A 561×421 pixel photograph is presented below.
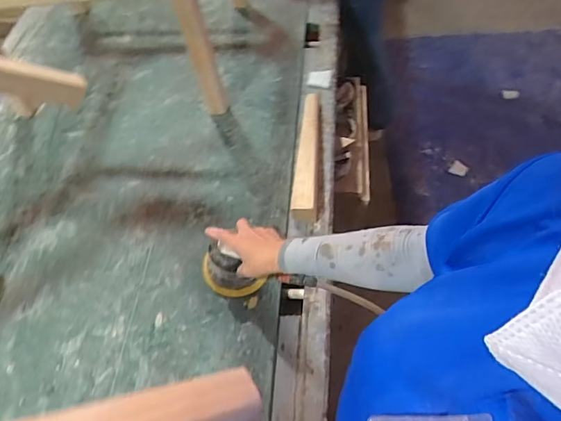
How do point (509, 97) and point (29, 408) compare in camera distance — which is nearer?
point (29, 408)

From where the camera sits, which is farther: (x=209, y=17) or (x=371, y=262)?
(x=209, y=17)

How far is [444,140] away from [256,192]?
4.773 feet

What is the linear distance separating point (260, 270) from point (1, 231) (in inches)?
22.53

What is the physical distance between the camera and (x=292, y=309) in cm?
78.3

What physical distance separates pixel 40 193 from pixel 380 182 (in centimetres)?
133.8

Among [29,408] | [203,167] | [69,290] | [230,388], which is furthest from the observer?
[203,167]

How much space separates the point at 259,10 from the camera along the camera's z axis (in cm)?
129.3

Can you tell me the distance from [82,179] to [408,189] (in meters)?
1.295

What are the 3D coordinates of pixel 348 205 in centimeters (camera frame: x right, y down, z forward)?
(27.4, -1.8, 175.3)

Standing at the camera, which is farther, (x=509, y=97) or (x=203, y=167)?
(x=509, y=97)

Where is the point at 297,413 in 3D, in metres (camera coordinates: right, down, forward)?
(0.025, 0.300, 0.647)

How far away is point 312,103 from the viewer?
1026 mm

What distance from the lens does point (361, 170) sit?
1.111 meters

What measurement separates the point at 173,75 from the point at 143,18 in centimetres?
38.3

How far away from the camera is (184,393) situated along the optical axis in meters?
0.325

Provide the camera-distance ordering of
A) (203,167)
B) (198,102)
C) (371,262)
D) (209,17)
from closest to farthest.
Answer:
(371,262) < (203,167) < (198,102) < (209,17)

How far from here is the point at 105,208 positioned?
88.5 centimetres

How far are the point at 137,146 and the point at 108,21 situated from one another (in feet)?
2.022

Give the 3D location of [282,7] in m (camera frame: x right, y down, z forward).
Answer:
(0.007, -0.599, 1.295)

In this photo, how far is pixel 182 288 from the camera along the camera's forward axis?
77.6cm

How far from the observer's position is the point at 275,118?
1.025 metres

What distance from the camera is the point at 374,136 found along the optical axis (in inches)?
77.33
